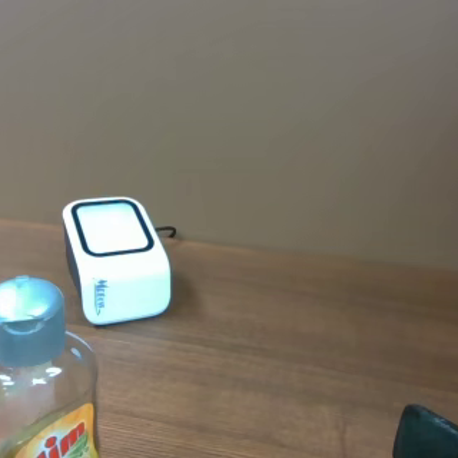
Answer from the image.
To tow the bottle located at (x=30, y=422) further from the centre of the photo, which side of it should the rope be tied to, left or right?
left
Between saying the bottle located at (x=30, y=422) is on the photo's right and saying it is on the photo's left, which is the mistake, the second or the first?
the first
